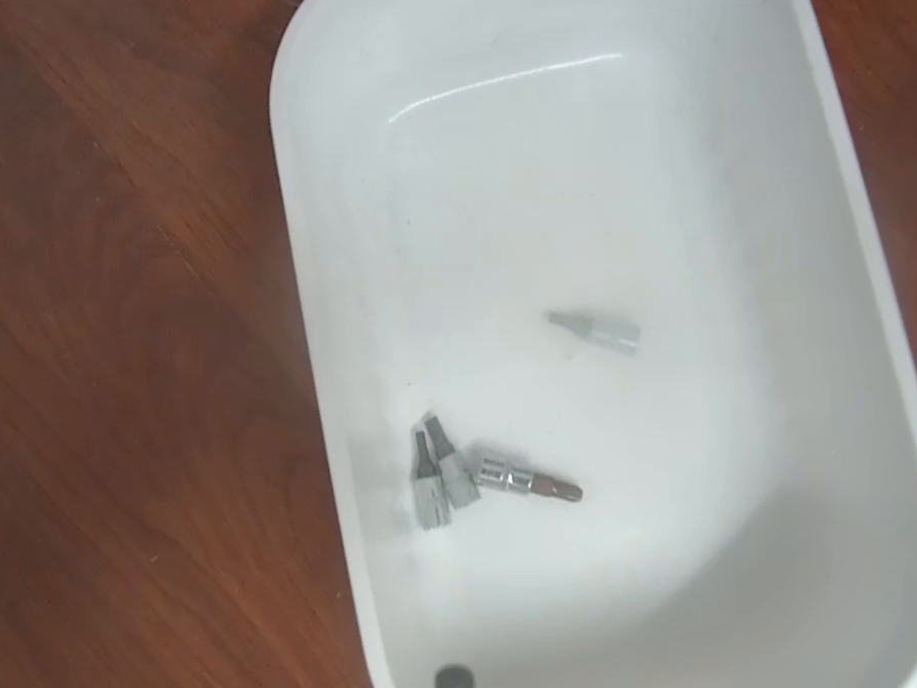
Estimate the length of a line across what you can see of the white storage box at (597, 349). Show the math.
True size ≈ 18.2 cm
Edges: (320, 412), (890, 283)
Size in pixels = √((890 - 320)² + (412 - 283)²) = 584 px
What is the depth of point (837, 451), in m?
0.236
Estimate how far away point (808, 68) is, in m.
0.234
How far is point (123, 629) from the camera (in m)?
0.269
